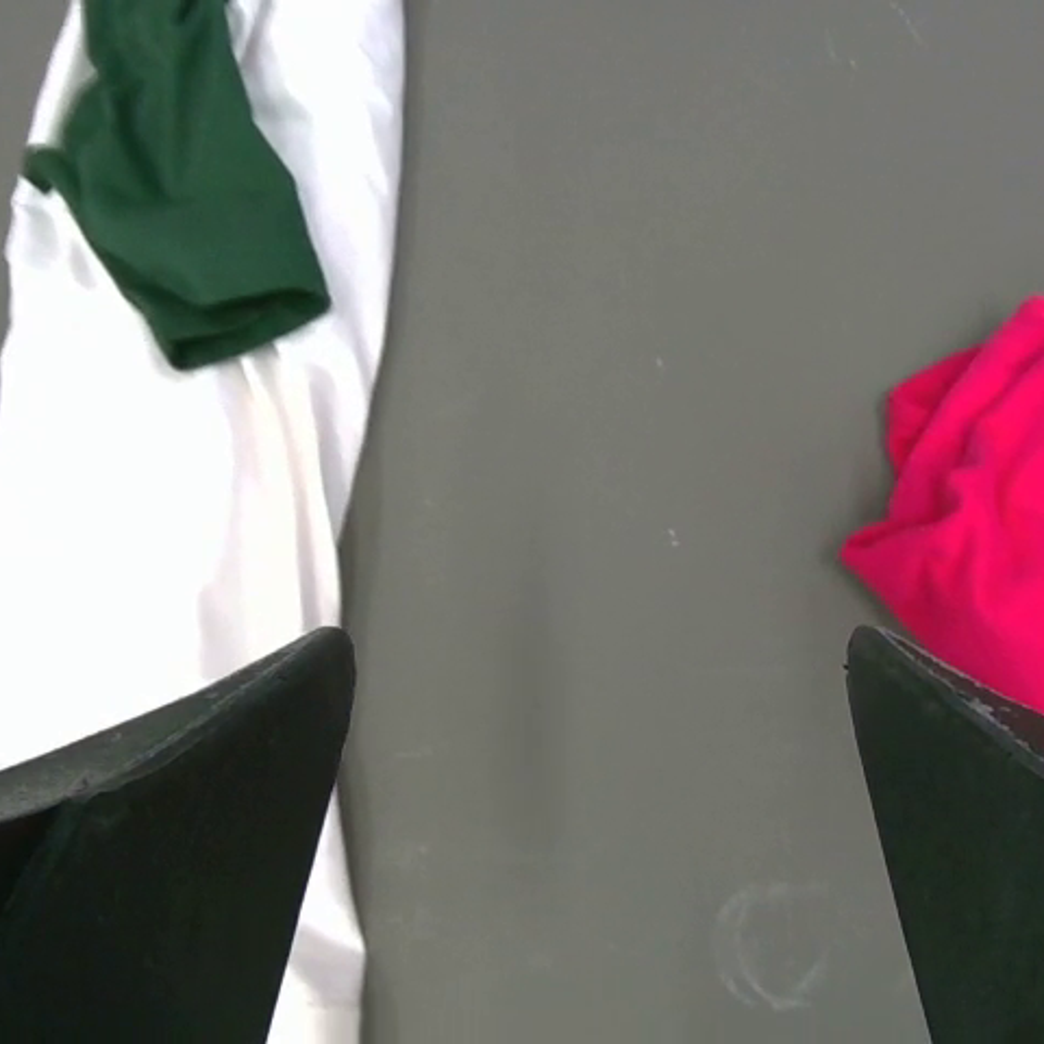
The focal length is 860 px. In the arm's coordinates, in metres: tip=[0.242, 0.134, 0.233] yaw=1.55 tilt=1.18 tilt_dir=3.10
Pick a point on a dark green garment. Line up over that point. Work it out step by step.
Dark green garment: at (177, 190)
Going straight down, the gripper lands at: (581, 737)
Gap right in the image ≈ -0.183 m
Gap up in the image ≈ 0.228 m
Image right, in the arm's axes = (cos(yaw), sin(yaw)) = (cos(1.55), sin(1.55)) = (0.021, 1.000)
Image up, in the arm's axes = (-sin(yaw), cos(yaw)) = (-1.000, 0.021)
Move = gap right × image right + gap up × image up = -0.183 × (0.021, 1.000) + 0.228 × (-1.000, 0.021) = (-0.232, -0.178) m
Target = tip + move = (0.242, 0.134) + (-0.232, -0.178) = (0.010, -0.044) m
Length of the move = √((-0.232)² + (-0.178)²) = 0.292 m
Lined up before the move (within 0.02 m)? 0.292 ≥ 0.02, so no
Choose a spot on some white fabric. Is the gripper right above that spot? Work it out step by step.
White fabric: at (153, 523)
Going straight down, the gripper lands at: (581, 737)
Gap right in the image ≈ -0.180 m
Gap up in the image ≈ 0.083 m
Image right, in the arm's axes = (cos(yaw), sin(yaw)) = (cos(1.55), sin(1.55)) = (0.021, 1.000)
Image up, in the arm's axes = (-sin(yaw), cos(yaw)) = (-1.000, 0.021)
Move = gap right × image right + gap up × image up = -0.180 × (0.021, 1.000) + 0.083 × (-1.000, 0.021) = (-0.087, -0.178) m
Target = tip + move = (0.242, 0.134) + (-0.087, -0.178) = (0.155, -0.044) m
Length of the move = √((-0.087)² + (-0.178)²) = 0.198 m
Lined up (within 0.02 m)? 0.198 ≥ 0.02, so no
